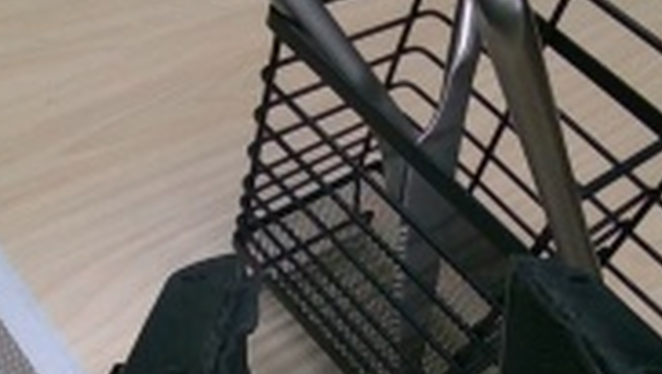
Prompt: Which one's further back, the surface at x=110, y=234 or the surface at x=49, y=56?
Response: The surface at x=49, y=56.

Prompt: Am I right that the surface at x=114, y=56 is closer to the camera than the surface at x=161, y=230, or not?
Response: No.

Prompt: Guess how far the surface at x=118, y=67 is from the lens. (in metres)
Response: Roughly 0.394 meters.

Prompt: Looking at this photo, what's the depth of the surface at x=52, y=197? (in metres)
Response: Roughly 0.333 meters.

Prompt: Compute the depth of the surface at x=445, y=212 in camera coordinates. (in metres)
Response: Roughly 0.253 meters.

